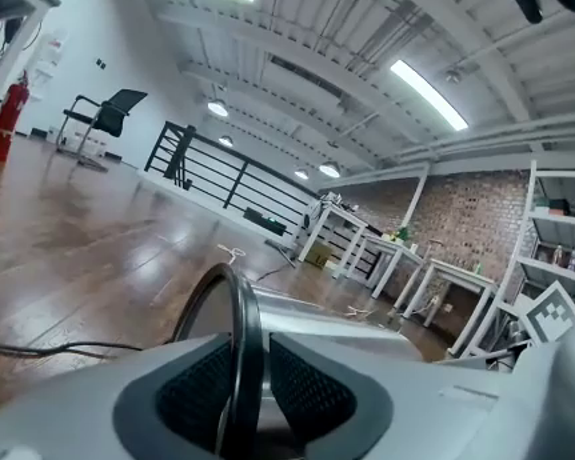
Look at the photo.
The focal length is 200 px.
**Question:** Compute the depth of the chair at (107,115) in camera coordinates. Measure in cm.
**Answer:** About 134.0 cm.

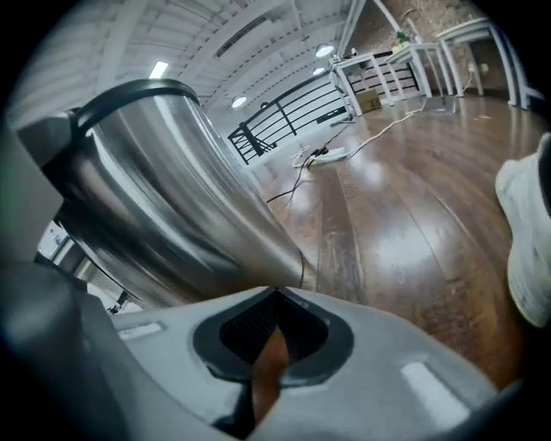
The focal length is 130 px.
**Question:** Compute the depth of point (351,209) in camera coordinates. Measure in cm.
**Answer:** About 25.5 cm.

